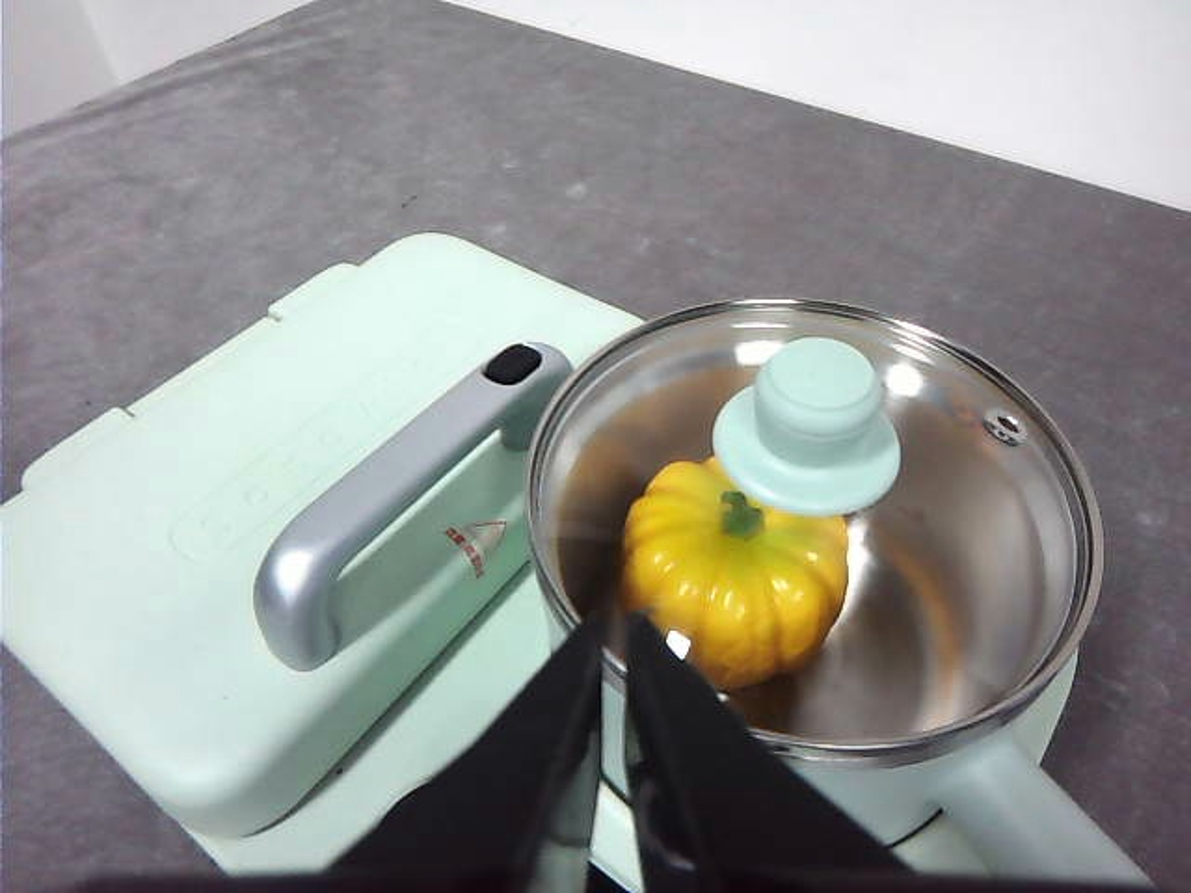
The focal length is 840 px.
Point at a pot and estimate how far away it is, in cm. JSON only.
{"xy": [974, 559], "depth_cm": 26.4}
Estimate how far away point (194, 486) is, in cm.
31.8
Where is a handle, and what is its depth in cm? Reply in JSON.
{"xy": [507, 391], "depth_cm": 29.6}
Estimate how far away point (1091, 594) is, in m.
0.211
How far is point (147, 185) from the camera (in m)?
0.631
